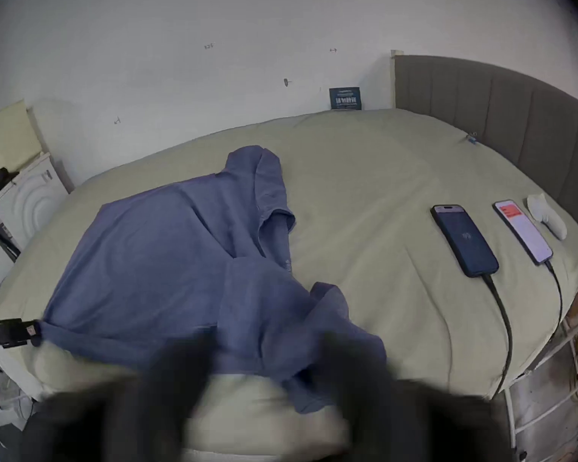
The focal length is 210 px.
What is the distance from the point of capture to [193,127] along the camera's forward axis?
0.993m

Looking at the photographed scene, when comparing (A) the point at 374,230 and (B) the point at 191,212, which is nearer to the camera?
(A) the point at 374,230

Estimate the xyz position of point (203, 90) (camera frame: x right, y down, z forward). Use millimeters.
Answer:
(-420, -725, 881)

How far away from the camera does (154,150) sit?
1026 mm

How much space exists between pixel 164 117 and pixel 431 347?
4.374 feet

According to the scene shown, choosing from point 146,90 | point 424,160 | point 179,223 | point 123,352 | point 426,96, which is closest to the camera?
point 123,352

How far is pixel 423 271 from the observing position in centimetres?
24.5

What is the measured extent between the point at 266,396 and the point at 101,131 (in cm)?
150.9

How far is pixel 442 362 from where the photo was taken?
0.159 meters

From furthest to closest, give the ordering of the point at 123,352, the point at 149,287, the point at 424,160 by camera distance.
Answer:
the point at 424,160 > the point at 149,287 > the point at 123,352

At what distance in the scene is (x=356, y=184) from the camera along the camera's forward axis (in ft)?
1.324

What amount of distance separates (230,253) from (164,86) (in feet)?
3.583

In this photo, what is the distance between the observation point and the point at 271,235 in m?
0.303

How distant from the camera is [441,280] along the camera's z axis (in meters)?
0.230

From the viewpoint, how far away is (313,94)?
3.221 ft

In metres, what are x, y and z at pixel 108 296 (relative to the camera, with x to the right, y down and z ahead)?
(-0.292, 0.106, 0.255)

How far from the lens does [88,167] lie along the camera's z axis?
970 mm

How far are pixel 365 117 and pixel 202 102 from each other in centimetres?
80.0

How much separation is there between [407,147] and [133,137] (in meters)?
1.332

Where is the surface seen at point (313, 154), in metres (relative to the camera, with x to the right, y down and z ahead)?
(0.066, -0.200, 0.537)

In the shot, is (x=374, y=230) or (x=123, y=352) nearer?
(x=123, y=352)

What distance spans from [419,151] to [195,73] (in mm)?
1046
